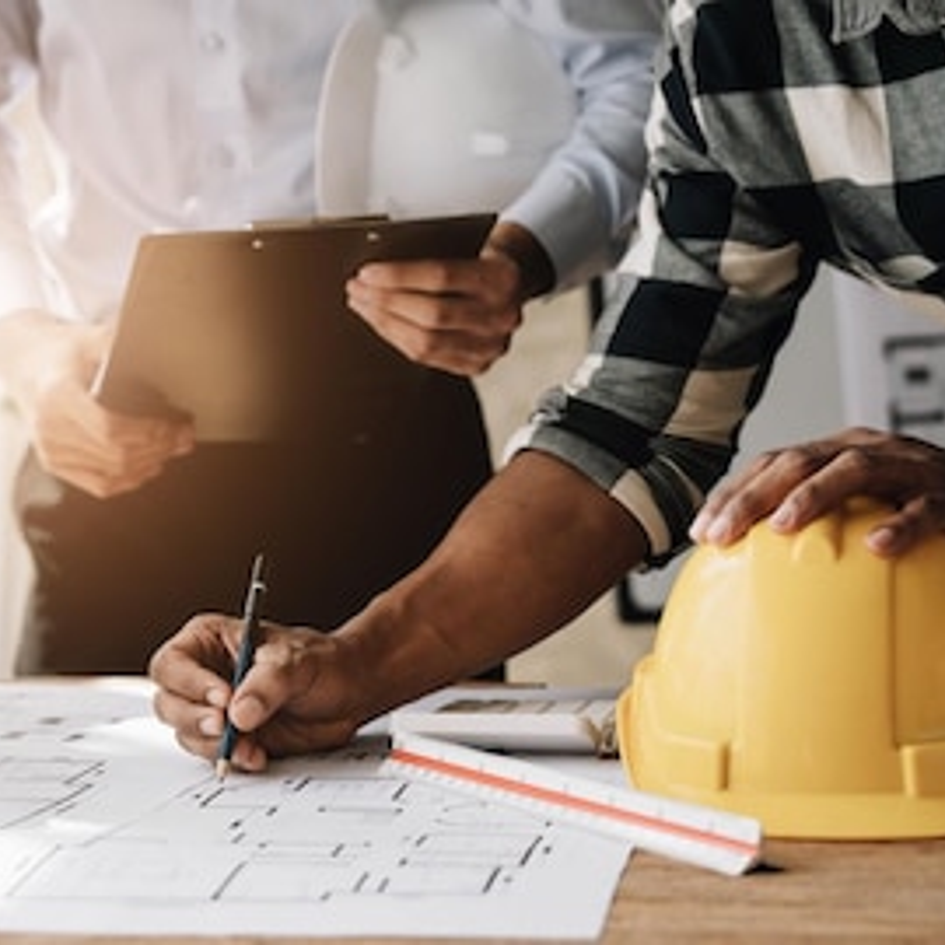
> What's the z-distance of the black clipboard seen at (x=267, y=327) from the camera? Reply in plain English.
Looks like 2.61 m.
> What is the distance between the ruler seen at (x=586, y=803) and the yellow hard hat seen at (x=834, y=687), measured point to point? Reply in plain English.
~0.14 m
